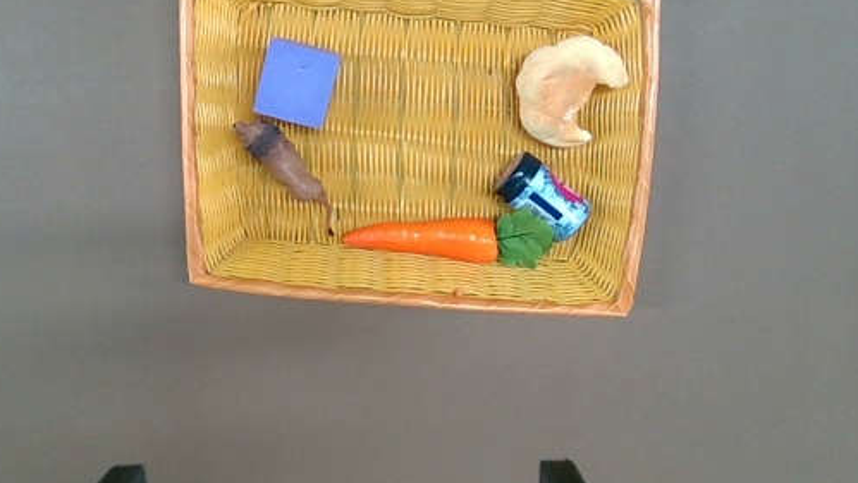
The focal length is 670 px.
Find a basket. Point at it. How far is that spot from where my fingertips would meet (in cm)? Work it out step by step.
Where the fingertips would meet: at (346, 471), depth ~ 16.4 cm
Basket: at (434, 38), depth ~ 60.2 cm
Ahead = object depth - fingertip depth = 60.2 - 16.4 = 43.8 cm
Right of the fingertips ~ 5.0 cm
Down from the fingertips ~ -23.3 cm
Total distance = sqrt(ahead**2 + right**2 + down**2) = sqrt(43.8**2 + 5.0**2 + (-23.3)**2) = 49.9 cm
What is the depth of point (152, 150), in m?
0.626
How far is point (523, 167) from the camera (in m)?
0.590
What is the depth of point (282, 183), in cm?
57.9
